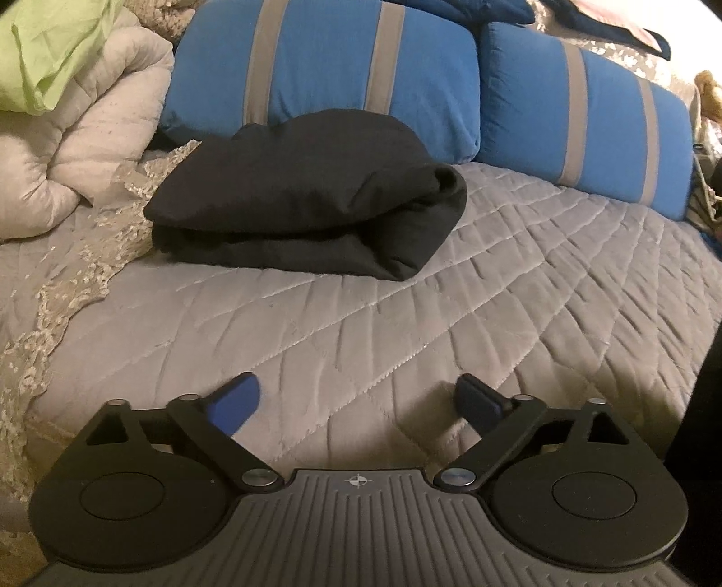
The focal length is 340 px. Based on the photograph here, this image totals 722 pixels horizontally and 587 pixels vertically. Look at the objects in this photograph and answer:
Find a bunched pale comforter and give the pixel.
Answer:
(81,149)

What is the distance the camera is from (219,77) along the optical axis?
404 mm

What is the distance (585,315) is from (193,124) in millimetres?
559

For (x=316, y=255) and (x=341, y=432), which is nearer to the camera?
(x=341, y=432)

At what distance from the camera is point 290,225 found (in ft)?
0.61

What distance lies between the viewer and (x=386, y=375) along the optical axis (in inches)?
5.83

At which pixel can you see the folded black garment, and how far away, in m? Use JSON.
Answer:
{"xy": [297, 193], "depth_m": 0.176}

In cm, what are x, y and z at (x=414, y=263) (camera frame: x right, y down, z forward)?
(3.5, -2.3, 20.4)

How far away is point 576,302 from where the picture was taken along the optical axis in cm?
19.9

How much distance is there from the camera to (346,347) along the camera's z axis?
0.16 metres

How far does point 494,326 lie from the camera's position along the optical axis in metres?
0.17

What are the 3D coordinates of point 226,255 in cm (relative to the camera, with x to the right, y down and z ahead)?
(-8.4, -2.9, 20.1)

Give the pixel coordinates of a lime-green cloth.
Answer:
(45,54)

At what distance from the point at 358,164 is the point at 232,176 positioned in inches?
3.12

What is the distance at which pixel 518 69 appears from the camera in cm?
41.9

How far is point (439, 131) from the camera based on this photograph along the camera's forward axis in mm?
466

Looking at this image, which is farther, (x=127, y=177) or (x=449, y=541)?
(x=127, y=177)

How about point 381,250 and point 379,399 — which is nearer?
point 379,399

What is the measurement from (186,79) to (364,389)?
54.3cm

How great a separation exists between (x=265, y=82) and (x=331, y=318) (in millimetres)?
440
